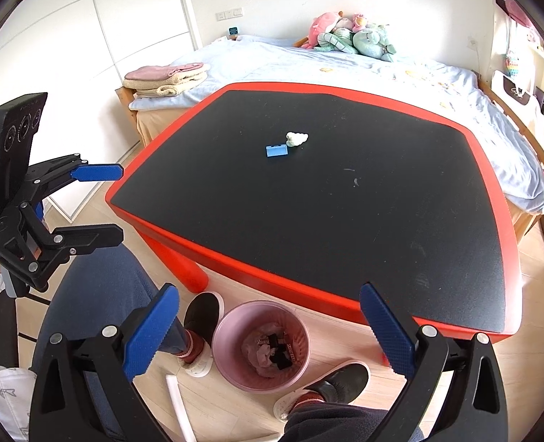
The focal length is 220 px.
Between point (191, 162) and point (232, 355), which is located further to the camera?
point (232, 355)

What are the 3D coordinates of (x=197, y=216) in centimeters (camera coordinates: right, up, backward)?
(-9.6, 0.6, -27.6)

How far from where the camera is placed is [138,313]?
0.076m

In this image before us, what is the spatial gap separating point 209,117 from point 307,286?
418mm

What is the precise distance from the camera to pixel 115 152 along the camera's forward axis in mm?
1218

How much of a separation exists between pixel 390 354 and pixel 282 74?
3.142ft

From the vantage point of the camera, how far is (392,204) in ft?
0.828

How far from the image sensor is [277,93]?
48.7cm

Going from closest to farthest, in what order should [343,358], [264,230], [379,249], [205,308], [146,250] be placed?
[379,249] < [264,230] < [343,358] < [205,308] < [146,250]

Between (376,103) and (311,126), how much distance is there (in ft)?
0.675

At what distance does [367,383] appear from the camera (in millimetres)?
443

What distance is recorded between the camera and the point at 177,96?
730 millimetres

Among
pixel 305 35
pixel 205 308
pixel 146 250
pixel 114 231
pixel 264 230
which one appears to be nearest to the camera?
pixel 114 231

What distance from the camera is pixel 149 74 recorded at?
2.319 ft

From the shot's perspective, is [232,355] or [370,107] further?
[232,355]

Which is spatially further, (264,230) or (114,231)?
(264,230)

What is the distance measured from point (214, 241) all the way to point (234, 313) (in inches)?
10.84

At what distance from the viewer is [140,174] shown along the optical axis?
1.176 ft

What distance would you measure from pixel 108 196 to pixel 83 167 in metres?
0.219

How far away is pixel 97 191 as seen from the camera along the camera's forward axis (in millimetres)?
1115

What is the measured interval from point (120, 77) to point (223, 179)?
1491 mm

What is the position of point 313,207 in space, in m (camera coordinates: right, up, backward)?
(0.050, 0.016, -0.264)

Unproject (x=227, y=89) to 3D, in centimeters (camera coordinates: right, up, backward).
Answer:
(-13.0, 38.7, -55.9)
